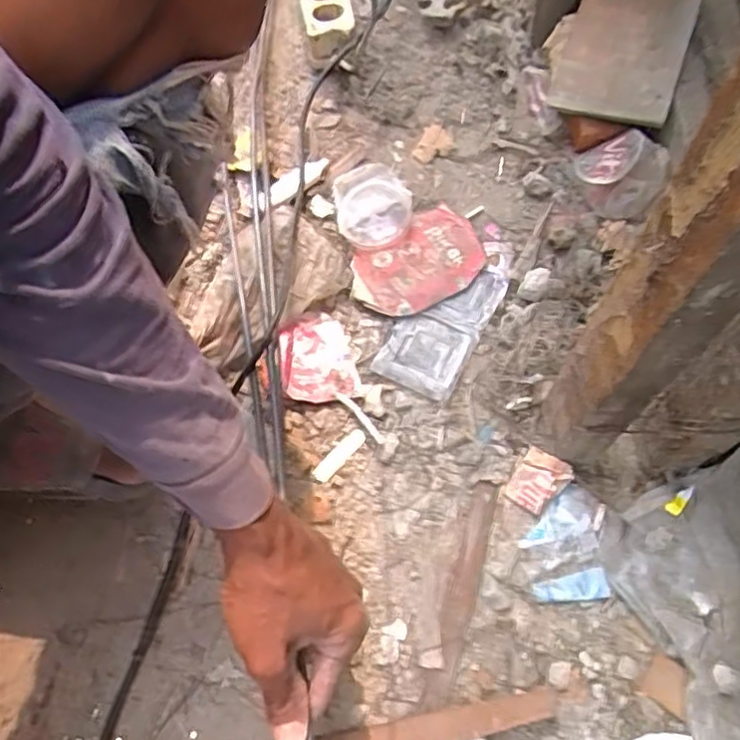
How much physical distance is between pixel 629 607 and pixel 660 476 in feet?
0.389

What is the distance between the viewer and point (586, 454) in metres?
0.599

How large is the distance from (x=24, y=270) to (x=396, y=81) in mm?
592

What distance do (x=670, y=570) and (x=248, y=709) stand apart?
364mm

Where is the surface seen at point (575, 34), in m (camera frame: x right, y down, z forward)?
(0.222, -0.362, 0.712)

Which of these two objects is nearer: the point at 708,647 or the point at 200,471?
the point at 200,471

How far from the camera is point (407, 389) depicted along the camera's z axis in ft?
2.077

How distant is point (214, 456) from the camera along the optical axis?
37.2 cm

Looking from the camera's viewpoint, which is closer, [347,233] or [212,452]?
[212,452]

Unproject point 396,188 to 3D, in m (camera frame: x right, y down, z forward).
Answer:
(0.028, -0.186, 0.683)

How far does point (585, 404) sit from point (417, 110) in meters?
0.435

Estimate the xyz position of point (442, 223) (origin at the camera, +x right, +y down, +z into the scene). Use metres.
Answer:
(0.076, -0.154, 0.700)

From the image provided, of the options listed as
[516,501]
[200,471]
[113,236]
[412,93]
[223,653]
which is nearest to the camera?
[113,236]

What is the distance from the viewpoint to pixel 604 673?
0.549 m

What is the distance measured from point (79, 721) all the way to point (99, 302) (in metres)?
0.365

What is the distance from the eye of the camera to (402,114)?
30.02 inches

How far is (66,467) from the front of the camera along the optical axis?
0.525 metres

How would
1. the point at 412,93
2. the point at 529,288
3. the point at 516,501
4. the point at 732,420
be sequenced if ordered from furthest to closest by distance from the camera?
the point at 412,93
the point at 529,288
the point at 516,501
the point at 732,420

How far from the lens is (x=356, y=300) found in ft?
2.191

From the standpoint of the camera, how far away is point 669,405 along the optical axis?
0.554 meters

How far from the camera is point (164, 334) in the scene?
1.150ft

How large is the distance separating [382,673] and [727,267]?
397 mm
